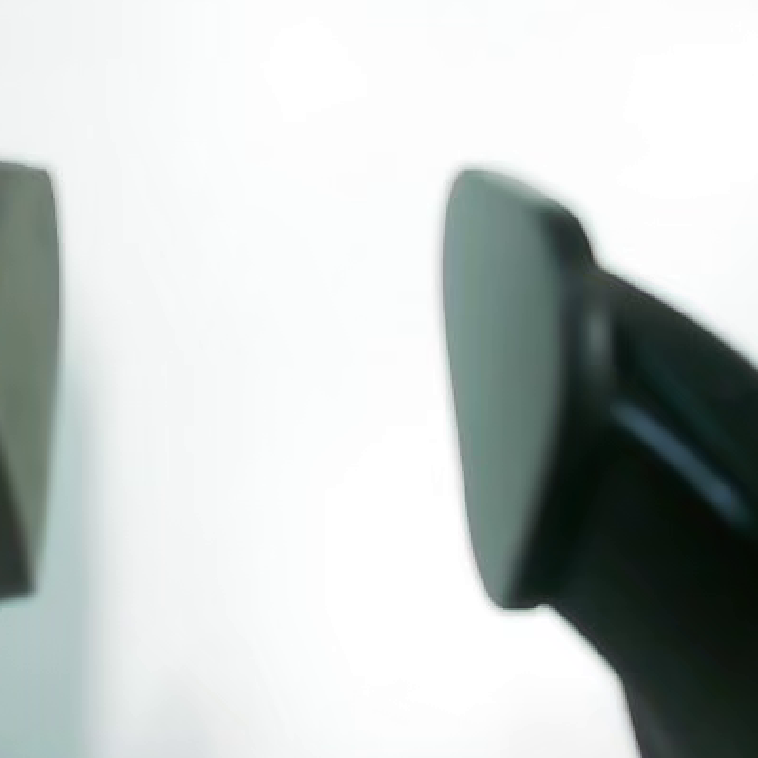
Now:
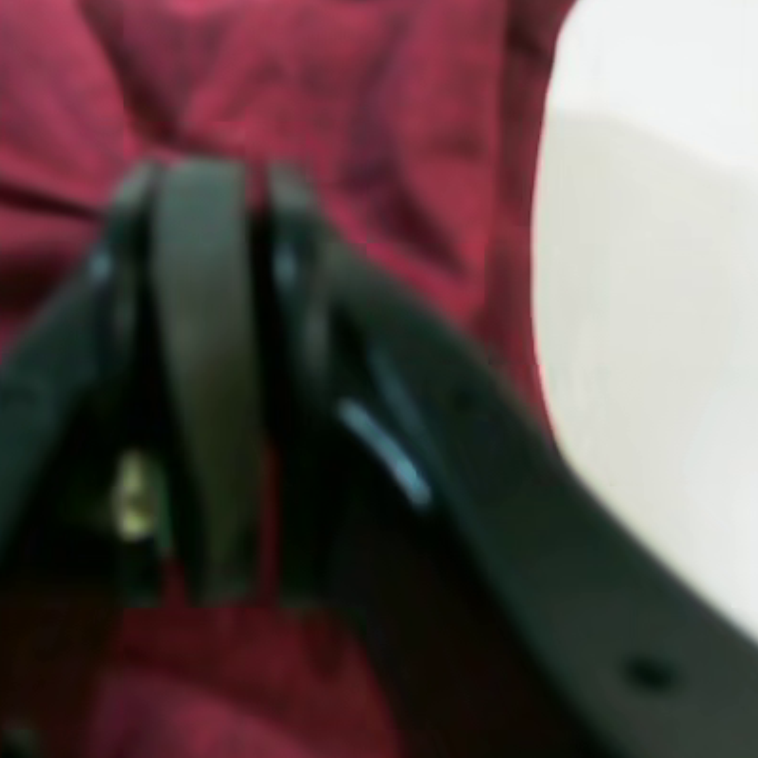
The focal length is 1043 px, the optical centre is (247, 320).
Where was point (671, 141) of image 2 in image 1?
out of view
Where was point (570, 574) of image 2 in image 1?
on the gripper
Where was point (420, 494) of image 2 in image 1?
on the gripper
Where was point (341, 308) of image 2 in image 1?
on the gripper
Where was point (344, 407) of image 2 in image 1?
on the gripper
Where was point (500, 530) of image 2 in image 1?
on the gripper
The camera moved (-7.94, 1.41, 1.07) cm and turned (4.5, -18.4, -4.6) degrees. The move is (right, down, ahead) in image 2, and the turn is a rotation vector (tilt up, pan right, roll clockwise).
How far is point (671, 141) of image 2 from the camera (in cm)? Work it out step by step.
Same point in image 1: out of view, so can't triangulate
Estimated depth ≈ 19.2 cm
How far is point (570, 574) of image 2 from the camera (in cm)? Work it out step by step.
Same point in image 1: it moves with the camera, so can't triangulate
Estimated depth ≈ 6.5 cm
